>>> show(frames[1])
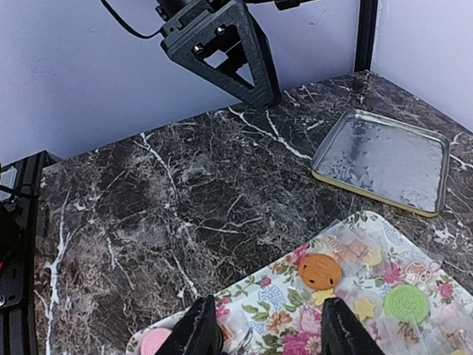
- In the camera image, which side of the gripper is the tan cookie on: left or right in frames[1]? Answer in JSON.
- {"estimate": "right"}
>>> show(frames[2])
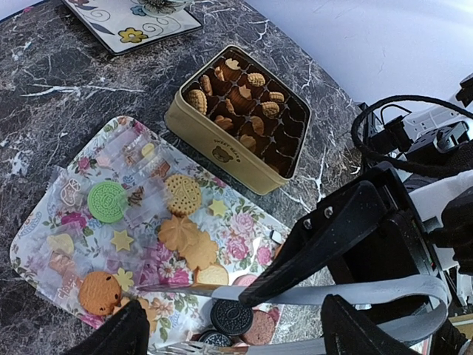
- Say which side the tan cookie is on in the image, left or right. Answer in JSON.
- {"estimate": "left"}
